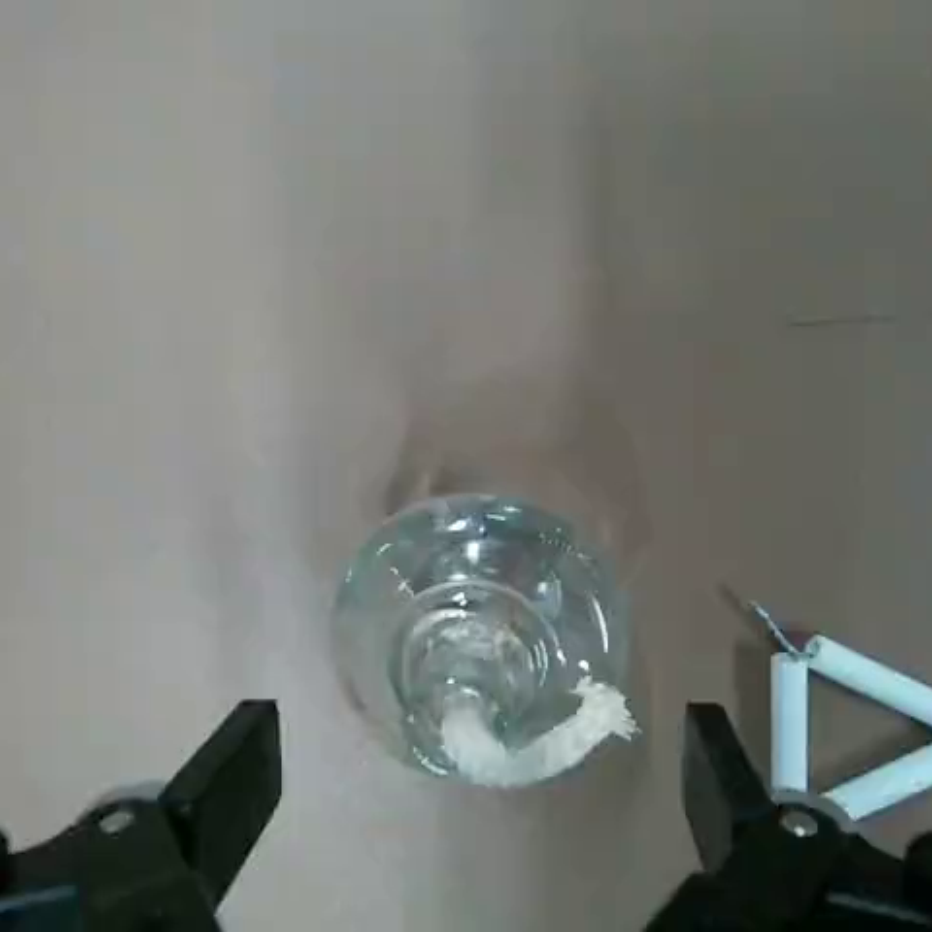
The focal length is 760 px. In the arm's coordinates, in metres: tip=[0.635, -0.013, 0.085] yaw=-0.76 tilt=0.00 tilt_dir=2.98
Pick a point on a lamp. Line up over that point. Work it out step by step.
Lamp: at (476, 633)
Where the gripper would land: (487, 712)
Error right in the image ≈ -0.006 m
Error up in the image ≈ 0.003 m
Image right, in the arm's axes = (cos(yaw), sin(yaw)) = (cos(-0.76), sin(-0.76)) = (0.725, -0.689)
Image up, in the arm's axes = (-sin(yaw), cos(yaw)) = (0.689, 0.725)
Move = error right × image right + error up × image up = -0.006 × (0.725, -0.689) + 0.003 × (0.689, 0.725) = (-0.002, 0.006) m
Goal = tip + move = (0.635, -0.013) + (-0.002, 0.006) = (0.633, -0.007) m
Length of the move = √((-0.002)² + 0.006²) = 0.006 m
Already lined up (within 0.02 m)? 0.006 < 0.02, so yes
